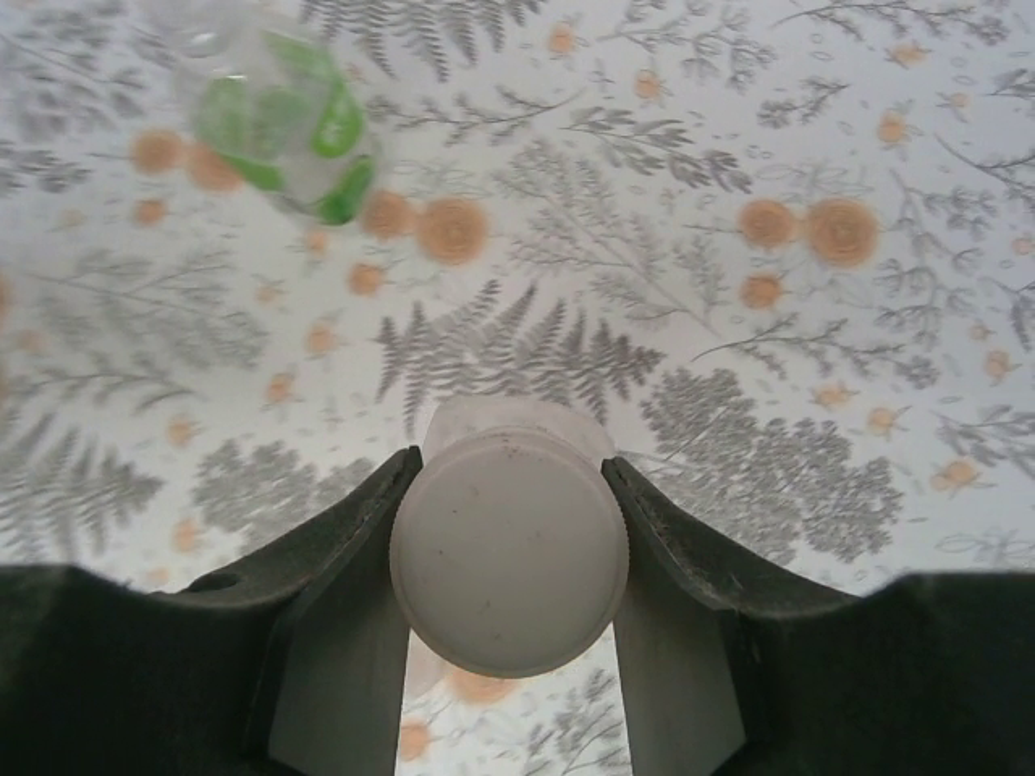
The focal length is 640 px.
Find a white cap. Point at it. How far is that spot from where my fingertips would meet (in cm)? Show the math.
Where the fingertips would meet: pixel (513, 467), depth ≈ 14.9 cm
White cap: pixel (508, 534), depth ≈ 11.2 cm
Forward = object depth − fingertip depth = 11.2 − 14.9 = -3.7 cm
Right of the fingertips ≈ 0.0 cm
Down from the fingertips ≈ 0.7 cm
Straight-line distance = √(forward² + right² + down²) = √((-3.7)² + 0.0² + 0.7²) = 3.8 cm
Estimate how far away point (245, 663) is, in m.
0.053
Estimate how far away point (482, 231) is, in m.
0.361
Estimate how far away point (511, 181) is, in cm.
36.3
